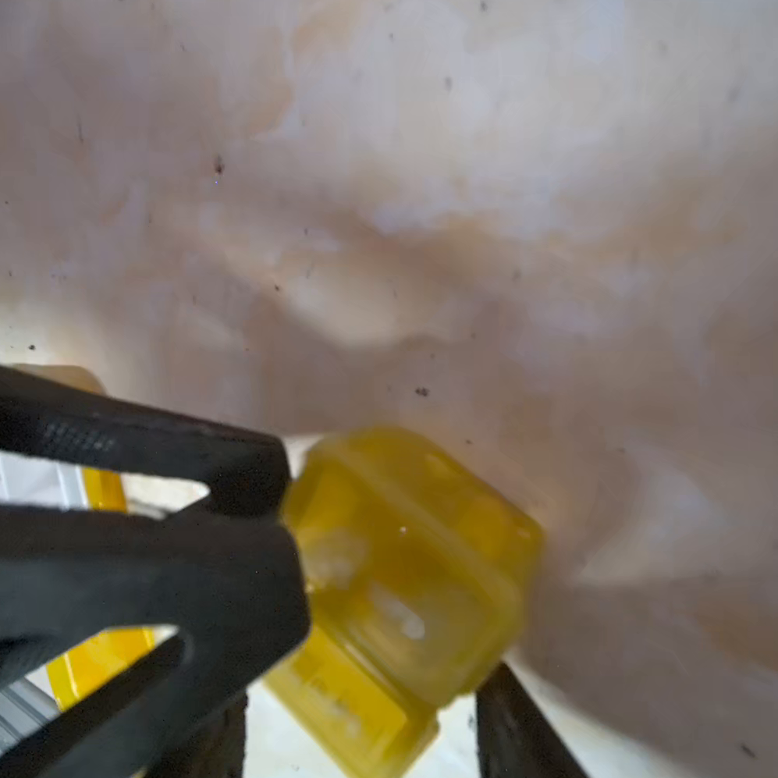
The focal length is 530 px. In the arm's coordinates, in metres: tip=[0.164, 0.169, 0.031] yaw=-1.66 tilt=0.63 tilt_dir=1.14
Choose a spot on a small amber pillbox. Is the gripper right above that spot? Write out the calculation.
Small amber pillbox: pixel (402, 576)
Going straight down, the gripper lands at: (357, 709)
Offset right in the picture ≈ 0.007 m
Offset up in the picture ≈ 0.027 m
Picture right, in the arm's axes = (cos(yaw), sin(yaw)) = (cos(-1.66), sin(-1.66)) = (-0.089, -0.996)
Picture up, in the arm's axes = (-sin(yaw), cos(yaw)) = (0.996, -0.089)
Move = offset right × picture right + offset up × picture up = 0.007 × (-0.089, -0.996) + 0.027 × (0.996, -0.089) = (0.026, -0.009) m
New position = tip + move = (0.164, 0.169) + (0.026, -0.009) = (0.190, 0.160) m
Length of the move = √(0.026² + (-0.009)²) = 0.028 m
Lined up (within 0.02 m)? 0.028 ≥ 0.02, so no
